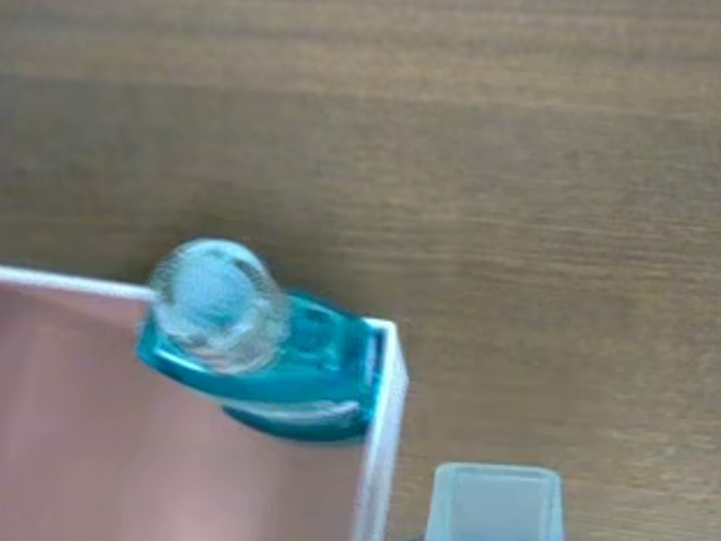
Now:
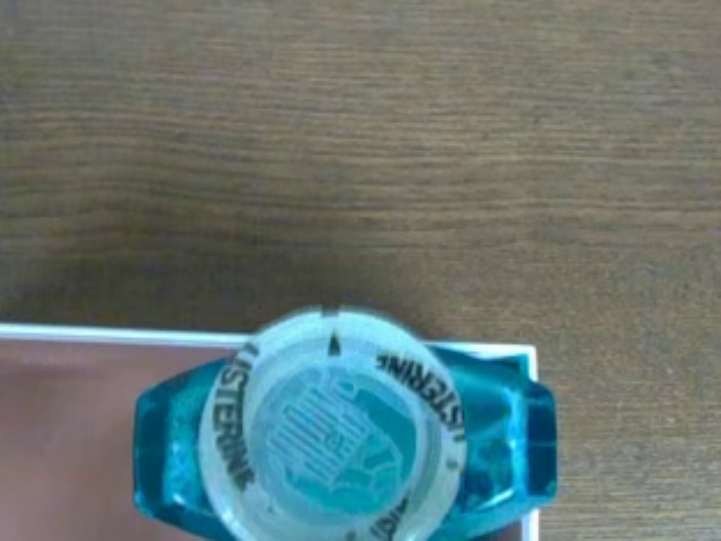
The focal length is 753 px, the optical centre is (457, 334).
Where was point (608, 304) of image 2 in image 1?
[507, 325]
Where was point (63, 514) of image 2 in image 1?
[113, 427]
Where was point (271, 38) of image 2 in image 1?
[296, 126]
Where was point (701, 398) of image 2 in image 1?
[567, 399]
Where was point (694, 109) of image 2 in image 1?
[592, 193]
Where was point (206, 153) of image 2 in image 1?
[242, 200]
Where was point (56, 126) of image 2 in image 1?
[147, 175]
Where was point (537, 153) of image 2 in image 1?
[470, 216]
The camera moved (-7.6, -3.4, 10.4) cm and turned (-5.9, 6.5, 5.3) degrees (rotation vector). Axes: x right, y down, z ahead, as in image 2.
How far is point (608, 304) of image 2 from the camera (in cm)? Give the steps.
Same point in image 1: (507, 325)
Lens distortion: small
Corrected for the turn = (507, 325) rotated by (5.9, -6.5, -5.3) degrees = (417, 246)
Shift in x = 417 - 608 = -191 px
Pixels from centre = 417 - 457 = -40 px
Depth = (focal length * move right - pixels from centre * move ahead) / shift = (753 * (-7.6) - (-40) * 10.4) / (-191) = (-5722.8 - (-416)) / (-191) = -5306.8 / (-191) = 27.8 cm
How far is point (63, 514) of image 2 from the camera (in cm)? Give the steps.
Same point in image 1: (113, 427)
Lens distortion: small
Corrected for the turn = (113, 427) rotated by (5.9, -6.5, -5.3) degrees = (15, 389)
Shift in y = 389 - 514 = -125 px
Pixels from centre = 389 - 334 = 55 px
Depth = (focal length * move down - pixels from centre * move ahead) / shift = (753 * (-3.4) - 55 * 10.4) / (-125) = (-2560.2 - 572) / (-125) = -3132.2 / (-125) = 25.1 cm
